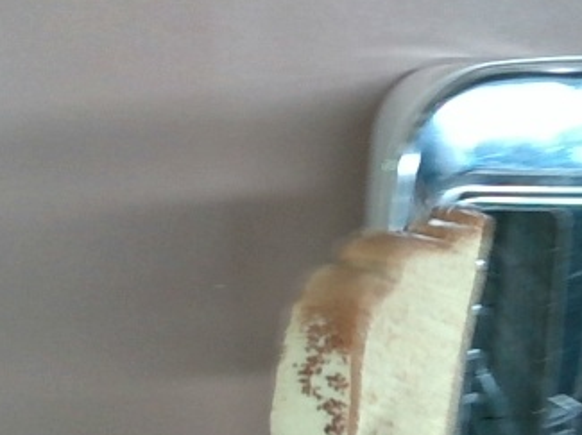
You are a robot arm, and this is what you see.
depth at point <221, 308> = 46.9 centimeters
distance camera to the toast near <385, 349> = 16.8 centimeters
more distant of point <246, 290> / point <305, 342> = Point <246, 290>
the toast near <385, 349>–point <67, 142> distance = 33.7 centimeters
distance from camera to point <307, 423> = 14.2 centimeters
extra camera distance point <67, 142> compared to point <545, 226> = 18.5 centimeters
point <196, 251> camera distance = 46.2 centimeters
